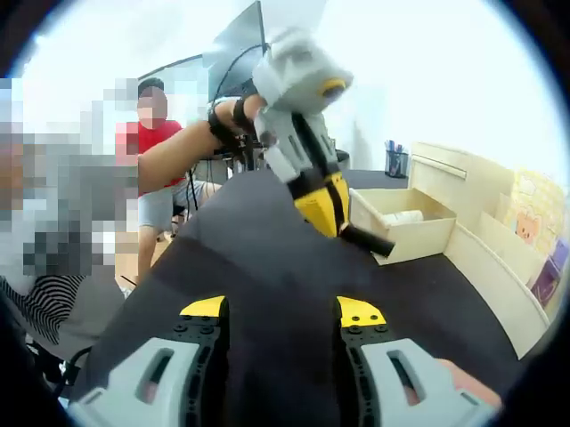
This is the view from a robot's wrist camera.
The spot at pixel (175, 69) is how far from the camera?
169.8 centimetres

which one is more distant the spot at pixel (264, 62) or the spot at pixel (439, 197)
the spot at pixel (439, 197)

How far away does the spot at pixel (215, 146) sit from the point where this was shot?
25.4 centimetres

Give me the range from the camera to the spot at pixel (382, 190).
28.5 centimetres

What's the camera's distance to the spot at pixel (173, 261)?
21.1 centimetres

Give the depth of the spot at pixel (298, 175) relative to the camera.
15.1 centimetres

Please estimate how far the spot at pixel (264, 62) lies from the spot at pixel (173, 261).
24.9 centimetres

